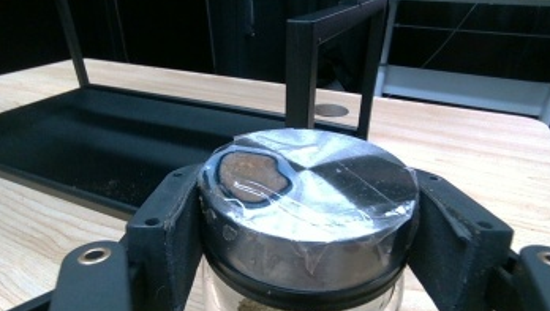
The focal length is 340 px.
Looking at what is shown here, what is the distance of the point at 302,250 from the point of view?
67 mm

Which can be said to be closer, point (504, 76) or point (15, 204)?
point (15, 204)

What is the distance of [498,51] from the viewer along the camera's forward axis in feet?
4.690

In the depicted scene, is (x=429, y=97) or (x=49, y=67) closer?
(x=49, y=67)

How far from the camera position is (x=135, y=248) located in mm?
68

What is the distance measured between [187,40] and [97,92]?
1053mm

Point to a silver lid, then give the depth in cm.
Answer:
(308, 206), 7.5 cm

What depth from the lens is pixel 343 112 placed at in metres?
0.405

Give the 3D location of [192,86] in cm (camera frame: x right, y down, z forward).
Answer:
(-12.2, -10.2, 50.7)

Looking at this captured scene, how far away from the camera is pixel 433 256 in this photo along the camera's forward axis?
81 mm

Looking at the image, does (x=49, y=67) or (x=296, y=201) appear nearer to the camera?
(x=296, y=201)

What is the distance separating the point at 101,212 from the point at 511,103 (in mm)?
1604

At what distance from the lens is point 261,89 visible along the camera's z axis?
1.627 feet

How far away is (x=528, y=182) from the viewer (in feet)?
0.998

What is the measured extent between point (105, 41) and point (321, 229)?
1647 millimetres

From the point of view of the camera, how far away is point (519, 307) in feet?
0.203

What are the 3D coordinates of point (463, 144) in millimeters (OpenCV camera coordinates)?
(203, -12, 370)

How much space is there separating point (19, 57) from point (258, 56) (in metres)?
1.052
